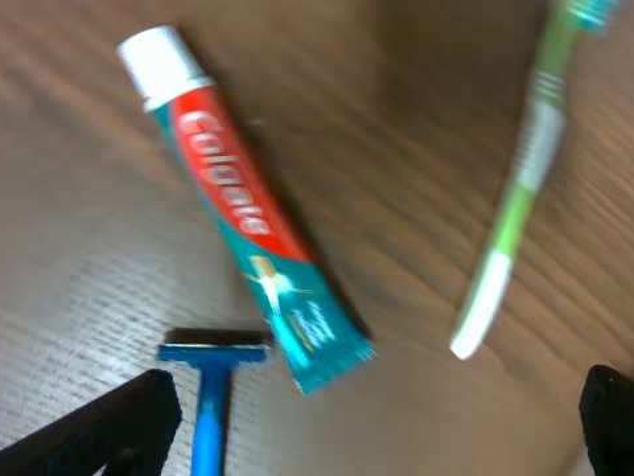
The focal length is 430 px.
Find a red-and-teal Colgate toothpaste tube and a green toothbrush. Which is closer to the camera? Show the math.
Red-and-teal Colgate toothpaste tube: pixel (326, 345), depth ≈ 17.6 cm
Green toothbrush: pixel (564, 28), depth ≈ 19.6 cm
Compare the depths: 17.6 < 19.6
Closer to the camera: red-and-teal Colgate toothpaste tube
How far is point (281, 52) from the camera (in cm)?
17.1
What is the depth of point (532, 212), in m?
0.205
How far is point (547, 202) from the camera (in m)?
0.206
